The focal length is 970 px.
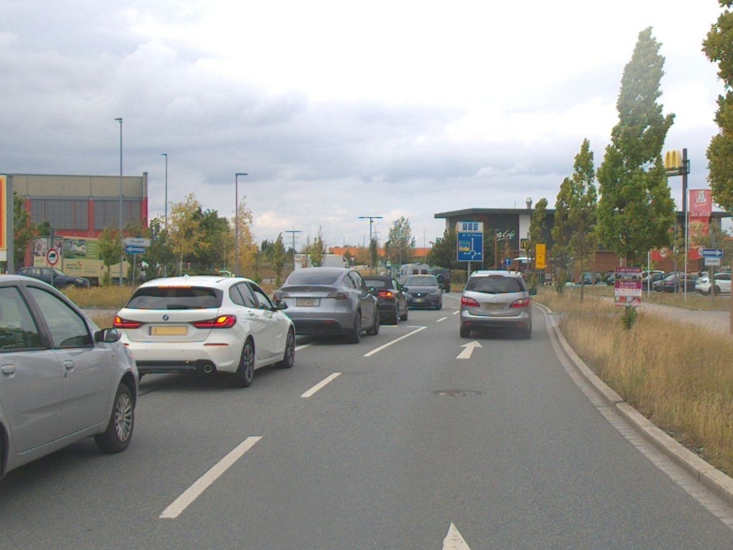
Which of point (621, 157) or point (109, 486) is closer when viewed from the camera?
point (109, 486)

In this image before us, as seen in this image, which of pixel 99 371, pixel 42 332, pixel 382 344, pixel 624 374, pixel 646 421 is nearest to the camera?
pixel 42 332

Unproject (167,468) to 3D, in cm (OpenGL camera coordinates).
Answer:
(-156, -145, -784)

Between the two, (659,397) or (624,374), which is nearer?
(659,397)

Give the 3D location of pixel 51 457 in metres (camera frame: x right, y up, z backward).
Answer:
(-2.21, -1.22, -7.07)

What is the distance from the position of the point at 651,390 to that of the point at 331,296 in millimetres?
10369

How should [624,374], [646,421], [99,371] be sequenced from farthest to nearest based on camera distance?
[624,374]
[646,421]
[99,371]

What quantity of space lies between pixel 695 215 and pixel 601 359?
43.3 m

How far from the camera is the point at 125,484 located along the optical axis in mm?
7185

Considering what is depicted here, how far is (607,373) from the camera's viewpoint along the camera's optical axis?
14.1 metres

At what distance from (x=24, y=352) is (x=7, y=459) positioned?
2.32 ft

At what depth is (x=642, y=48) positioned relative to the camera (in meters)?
21.6

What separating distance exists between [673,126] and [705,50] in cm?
1074

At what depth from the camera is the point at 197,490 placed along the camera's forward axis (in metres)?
7.02

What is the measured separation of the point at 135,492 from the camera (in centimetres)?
696

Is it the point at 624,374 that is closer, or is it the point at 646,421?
the point at 646,421

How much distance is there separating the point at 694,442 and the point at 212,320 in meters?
6.55

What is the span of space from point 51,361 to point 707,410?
6474 millimetres

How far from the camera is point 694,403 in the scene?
9712 millimetres

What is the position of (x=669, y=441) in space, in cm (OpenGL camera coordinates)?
(269, -141, -846)

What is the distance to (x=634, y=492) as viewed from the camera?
6986 mm

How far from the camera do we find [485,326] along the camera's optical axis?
2248 centimetres

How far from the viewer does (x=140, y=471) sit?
25.2ft
